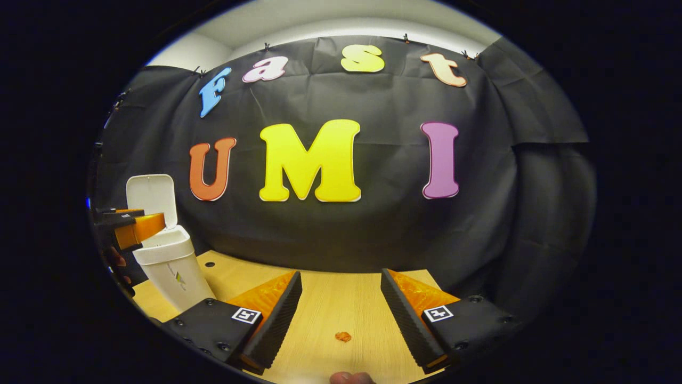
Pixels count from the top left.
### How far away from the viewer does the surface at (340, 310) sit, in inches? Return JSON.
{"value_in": 16.4}

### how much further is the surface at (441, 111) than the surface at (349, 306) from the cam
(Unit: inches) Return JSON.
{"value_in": 2.7}

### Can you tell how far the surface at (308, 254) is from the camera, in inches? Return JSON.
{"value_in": 23.8}

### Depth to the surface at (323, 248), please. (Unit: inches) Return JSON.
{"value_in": 23.2}

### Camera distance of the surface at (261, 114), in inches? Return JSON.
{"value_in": 21.5}

